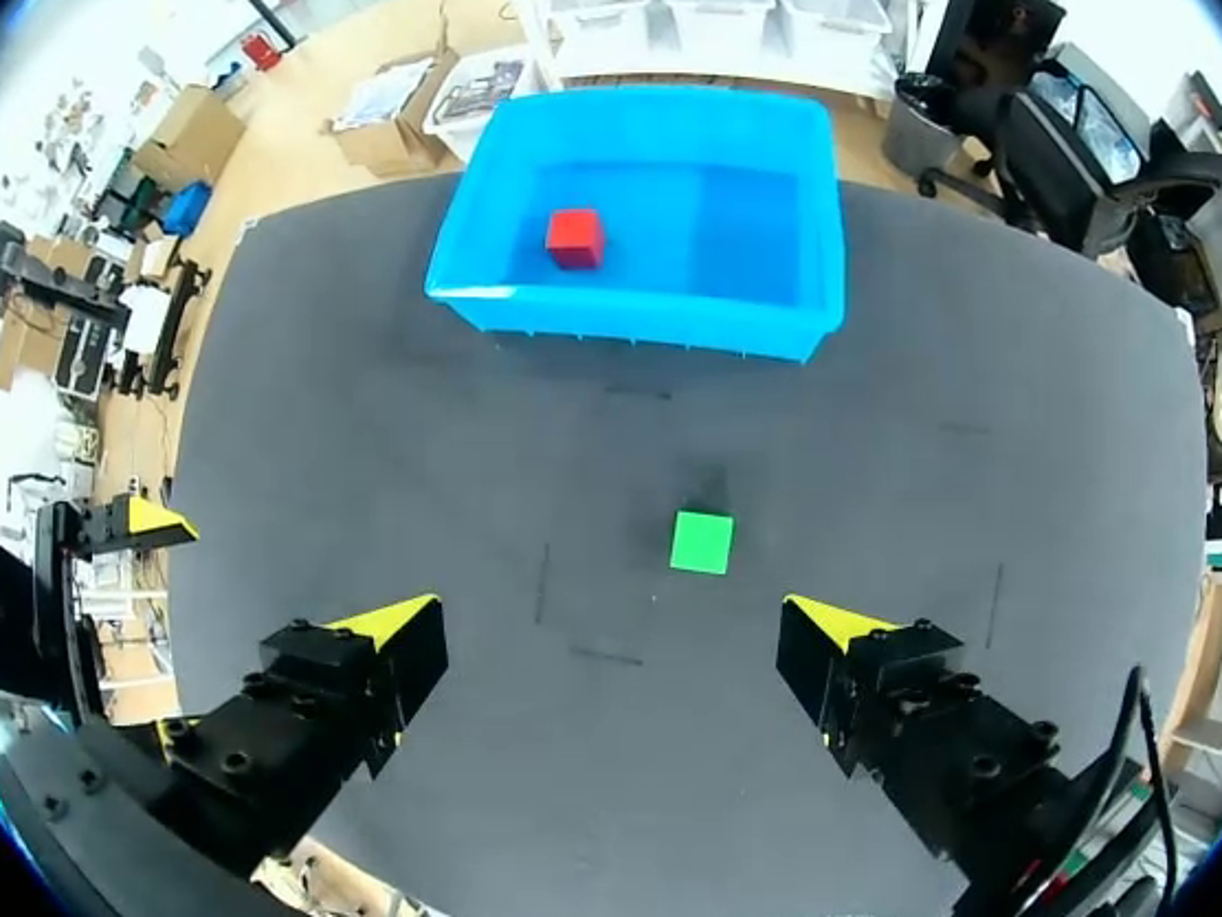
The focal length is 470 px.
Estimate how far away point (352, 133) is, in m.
1.037
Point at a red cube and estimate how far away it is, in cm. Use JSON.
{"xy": [576, 234], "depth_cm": 27.0}
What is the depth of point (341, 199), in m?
0.361
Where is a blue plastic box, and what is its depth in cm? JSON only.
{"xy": [708, 185], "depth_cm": 29.3}
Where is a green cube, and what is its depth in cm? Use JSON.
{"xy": [704, 537], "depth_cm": 23.2}
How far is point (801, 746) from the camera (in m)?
0.226
